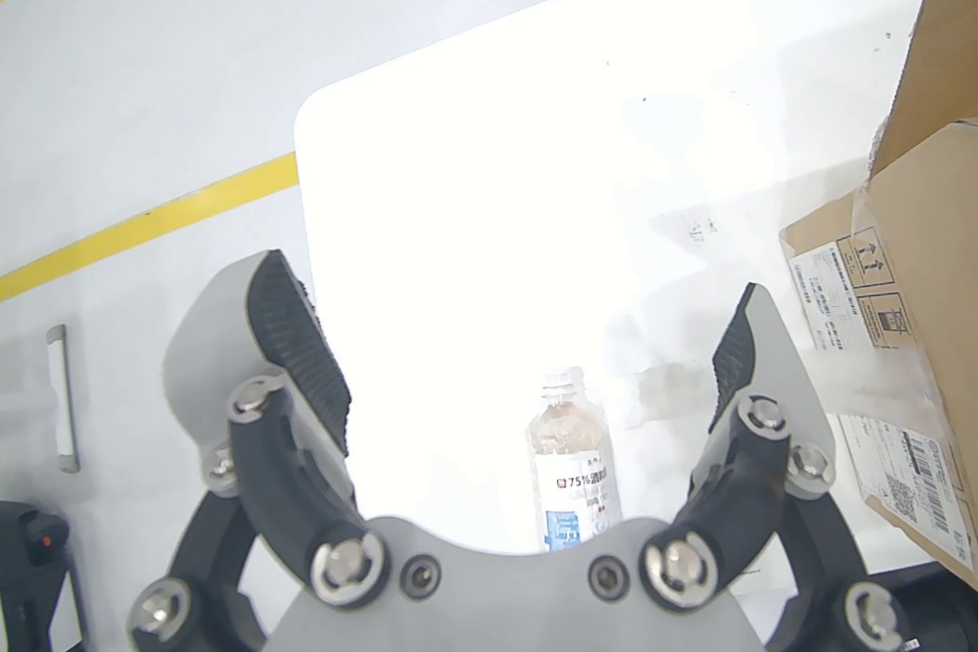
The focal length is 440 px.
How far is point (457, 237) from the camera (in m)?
0.46
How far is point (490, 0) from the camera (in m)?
1.15
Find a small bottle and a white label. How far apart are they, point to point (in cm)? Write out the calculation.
Small bottle: pixel (569, 443), depth ≈ 35.9 cm
White label: pixel (574, 484), depth ≈ 34.3 cm
Gap in the image plane ≈ 2.6 cm
Depth gap = 35.9 - 34.3 = 1.6 cm
Straight-line distance = √(gap in the image plane² + depth gap²) = √(2.6² + 1.6²) = 3.1 cm
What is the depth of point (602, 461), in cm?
36.9
